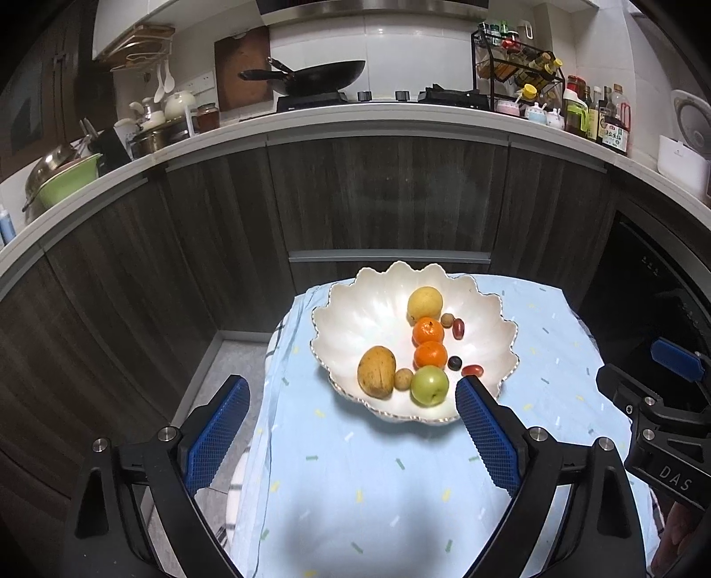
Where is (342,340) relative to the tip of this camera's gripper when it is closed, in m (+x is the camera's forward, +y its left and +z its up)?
(0.264, 0.014, -0.021)

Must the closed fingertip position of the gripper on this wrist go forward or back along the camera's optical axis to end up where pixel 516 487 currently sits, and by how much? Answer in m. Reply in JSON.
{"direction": "back", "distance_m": 0.077}

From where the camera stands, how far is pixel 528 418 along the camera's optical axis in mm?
289

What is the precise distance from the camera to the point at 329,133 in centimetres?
54.0

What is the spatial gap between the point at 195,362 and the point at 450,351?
886mm

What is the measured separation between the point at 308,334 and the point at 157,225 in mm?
627

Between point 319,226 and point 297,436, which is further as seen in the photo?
point 319,226

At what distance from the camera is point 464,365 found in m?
0.364

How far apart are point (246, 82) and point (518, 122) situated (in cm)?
106.0

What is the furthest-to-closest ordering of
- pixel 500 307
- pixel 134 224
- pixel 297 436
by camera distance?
pixel 134 224, pixel 500 307, pixel 297 436

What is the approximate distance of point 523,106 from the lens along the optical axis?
0.618 m

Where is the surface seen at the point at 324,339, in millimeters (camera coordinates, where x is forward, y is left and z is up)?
(363, 37, -50)

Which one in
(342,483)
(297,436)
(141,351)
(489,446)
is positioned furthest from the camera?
(141,351)

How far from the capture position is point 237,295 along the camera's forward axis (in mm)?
895

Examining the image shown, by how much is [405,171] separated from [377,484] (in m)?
0.615

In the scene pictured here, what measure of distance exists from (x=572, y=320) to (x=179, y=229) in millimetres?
1069

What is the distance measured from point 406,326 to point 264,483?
0.312 meters

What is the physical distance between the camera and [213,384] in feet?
3.026

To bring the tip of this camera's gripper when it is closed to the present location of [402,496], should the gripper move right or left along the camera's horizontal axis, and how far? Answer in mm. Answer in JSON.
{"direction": "right", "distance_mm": 54}

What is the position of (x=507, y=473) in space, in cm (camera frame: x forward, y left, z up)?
(6.0, -4.7, -5.1)

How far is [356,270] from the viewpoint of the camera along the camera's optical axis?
2.527 feet

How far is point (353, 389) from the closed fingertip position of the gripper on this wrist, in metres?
0.209

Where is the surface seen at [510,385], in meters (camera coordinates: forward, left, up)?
(0.333, -0.227, -0.119)

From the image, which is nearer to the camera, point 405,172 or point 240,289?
point 405,172

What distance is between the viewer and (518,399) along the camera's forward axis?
31.4cm

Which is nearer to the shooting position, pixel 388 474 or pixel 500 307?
pixel 388 474

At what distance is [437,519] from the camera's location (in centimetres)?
21.2
